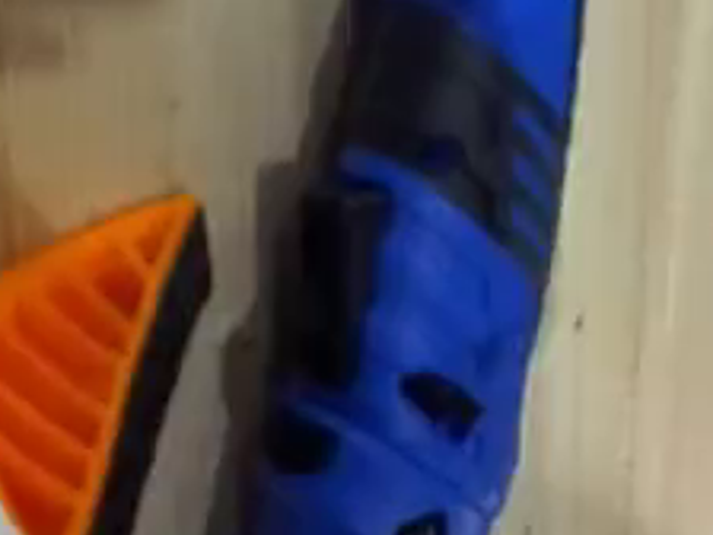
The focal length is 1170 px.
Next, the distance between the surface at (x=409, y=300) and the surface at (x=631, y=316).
0.118 m

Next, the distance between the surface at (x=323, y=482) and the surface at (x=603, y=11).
0.124 m

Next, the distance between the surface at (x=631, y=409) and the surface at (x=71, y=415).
0.194 m

